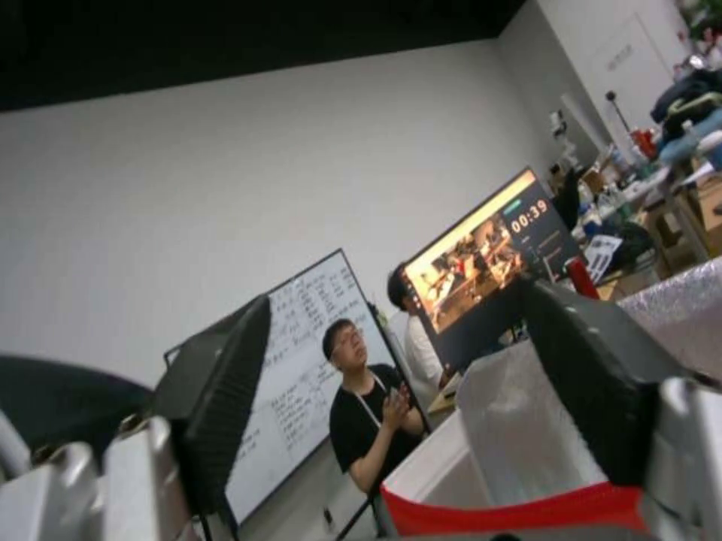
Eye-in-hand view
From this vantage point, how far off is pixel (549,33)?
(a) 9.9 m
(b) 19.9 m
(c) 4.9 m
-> (c)
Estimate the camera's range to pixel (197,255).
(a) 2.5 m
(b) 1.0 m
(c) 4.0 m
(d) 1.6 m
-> (a)
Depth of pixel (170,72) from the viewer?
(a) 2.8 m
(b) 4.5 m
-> (a)
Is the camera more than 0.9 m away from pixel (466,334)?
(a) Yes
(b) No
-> (a)
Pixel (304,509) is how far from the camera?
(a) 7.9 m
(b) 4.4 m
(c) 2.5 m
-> (c)
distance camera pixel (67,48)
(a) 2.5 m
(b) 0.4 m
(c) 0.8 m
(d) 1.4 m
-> (a)
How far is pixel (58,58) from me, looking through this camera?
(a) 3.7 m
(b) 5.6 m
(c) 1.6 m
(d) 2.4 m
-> (d)
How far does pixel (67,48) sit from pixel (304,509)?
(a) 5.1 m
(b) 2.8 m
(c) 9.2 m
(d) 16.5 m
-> (b)
